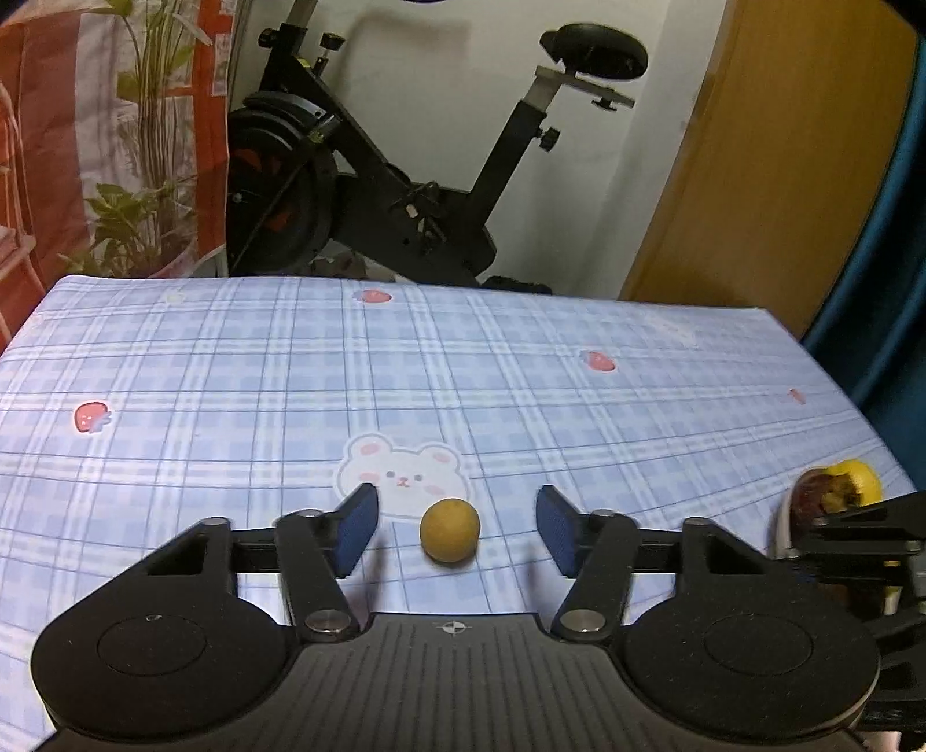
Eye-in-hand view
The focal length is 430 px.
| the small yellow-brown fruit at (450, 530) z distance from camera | 17 centimeters |
